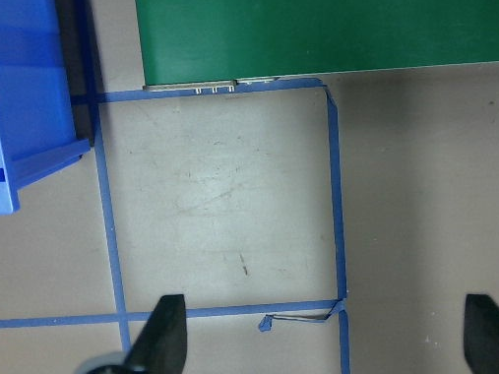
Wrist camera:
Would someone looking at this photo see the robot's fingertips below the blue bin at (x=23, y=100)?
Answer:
yes
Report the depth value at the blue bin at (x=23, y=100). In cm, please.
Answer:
37.1 cm
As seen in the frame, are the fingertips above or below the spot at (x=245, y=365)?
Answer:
above
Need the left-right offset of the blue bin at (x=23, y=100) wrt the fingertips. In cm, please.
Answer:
23.4 cm left
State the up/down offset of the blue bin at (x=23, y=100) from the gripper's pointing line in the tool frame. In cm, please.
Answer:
6.5 cm up
